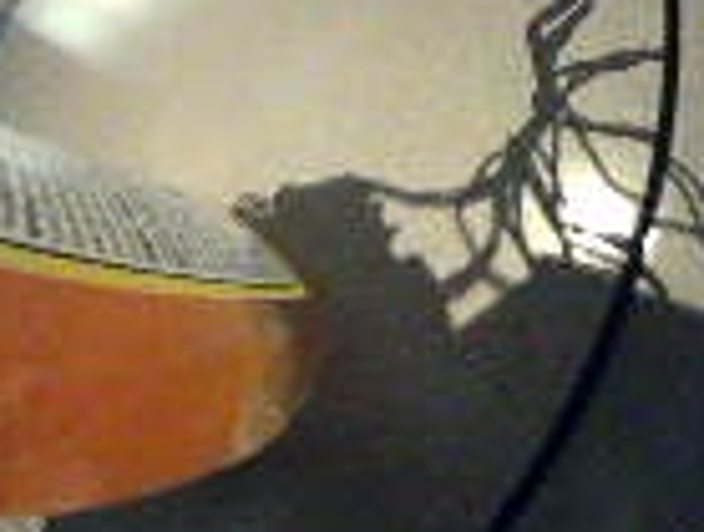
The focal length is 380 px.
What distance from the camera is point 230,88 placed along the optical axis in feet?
0.39

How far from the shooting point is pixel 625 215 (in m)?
0.07

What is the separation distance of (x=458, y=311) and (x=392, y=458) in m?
0.03

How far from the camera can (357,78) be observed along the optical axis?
0.10 meters

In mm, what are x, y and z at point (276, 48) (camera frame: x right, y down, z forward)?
(-23, -73, 114)

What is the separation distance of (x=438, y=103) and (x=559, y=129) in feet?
0.10

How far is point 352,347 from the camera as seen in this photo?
0.276ft

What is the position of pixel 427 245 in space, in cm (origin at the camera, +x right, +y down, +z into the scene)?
(1.6, -0.4, 8.2)

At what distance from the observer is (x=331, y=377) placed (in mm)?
84

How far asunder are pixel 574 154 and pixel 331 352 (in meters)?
0.07

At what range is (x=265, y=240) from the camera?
0.10 meters

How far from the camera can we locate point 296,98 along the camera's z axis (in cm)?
10.5

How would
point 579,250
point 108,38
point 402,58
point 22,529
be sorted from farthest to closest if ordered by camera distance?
point 108,38
point 22,529
point 402,58
point 579,250

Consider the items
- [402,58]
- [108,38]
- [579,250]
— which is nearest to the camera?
[579,250]

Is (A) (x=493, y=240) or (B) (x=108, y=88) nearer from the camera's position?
(A) (x=493, y=240)

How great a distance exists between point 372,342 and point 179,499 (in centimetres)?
7.7

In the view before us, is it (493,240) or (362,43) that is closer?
(493,240)

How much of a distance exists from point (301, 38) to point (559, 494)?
0.14 meters

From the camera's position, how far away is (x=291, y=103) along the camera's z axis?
0.347 feet

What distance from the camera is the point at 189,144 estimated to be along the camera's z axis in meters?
0.12

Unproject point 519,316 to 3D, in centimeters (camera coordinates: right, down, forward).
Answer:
(3.2, 1.0, 7.2)

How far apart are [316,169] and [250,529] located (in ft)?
0.31

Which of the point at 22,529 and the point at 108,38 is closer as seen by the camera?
the point at 22,529
